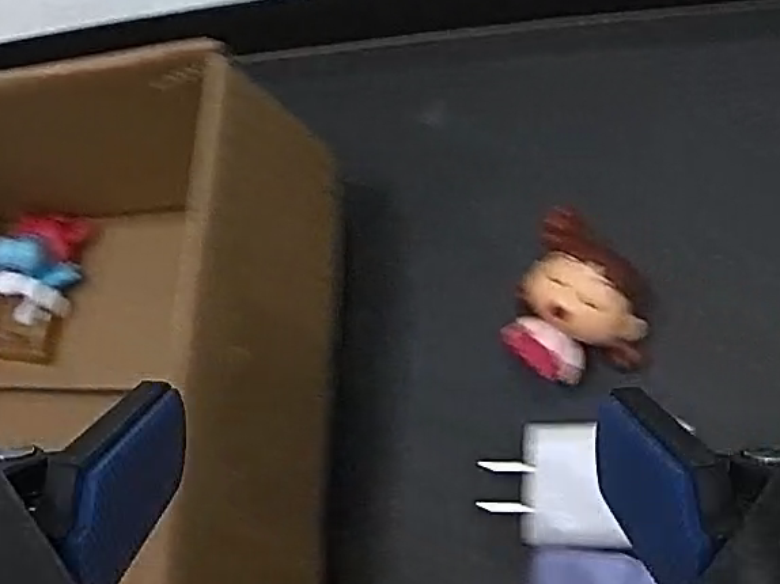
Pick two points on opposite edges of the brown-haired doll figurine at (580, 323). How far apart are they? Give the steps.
Real span ≈ 4.3 cm
Opposite edges: (559, 382), (608, 247)
Span in pixels = √((608 − 559)² + (382 − 247)²) = 144 px
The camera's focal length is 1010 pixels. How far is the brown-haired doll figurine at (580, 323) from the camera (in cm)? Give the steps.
Depth = focal length × real span / span in pixels = 1010 × 4.3 / 144 = 30.2 cm
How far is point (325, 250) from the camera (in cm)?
31.7
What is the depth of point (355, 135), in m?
0.366
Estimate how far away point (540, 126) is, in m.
0.344
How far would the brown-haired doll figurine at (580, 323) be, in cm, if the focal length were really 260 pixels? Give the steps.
Depth = focal length × real span / span in pixels = 260 × 4.3 / 144 = 7.8 cm
